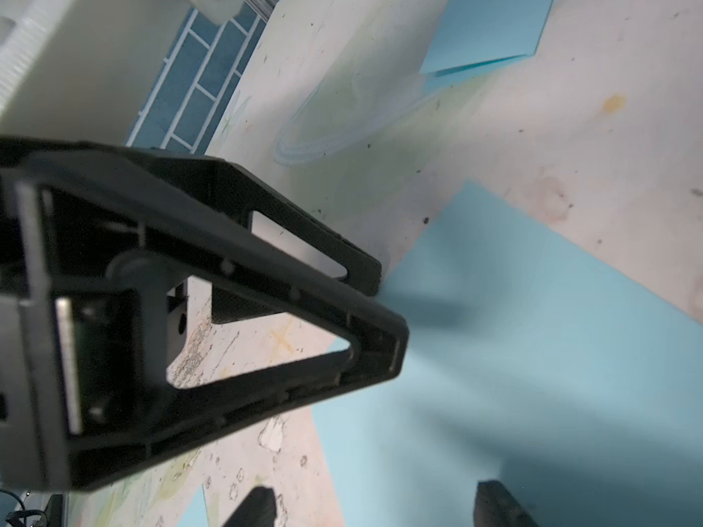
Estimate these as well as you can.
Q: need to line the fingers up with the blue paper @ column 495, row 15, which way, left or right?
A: Right
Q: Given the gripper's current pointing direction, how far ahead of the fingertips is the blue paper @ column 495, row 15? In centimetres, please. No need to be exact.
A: 14 cm
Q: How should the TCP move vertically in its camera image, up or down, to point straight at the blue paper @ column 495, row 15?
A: Up
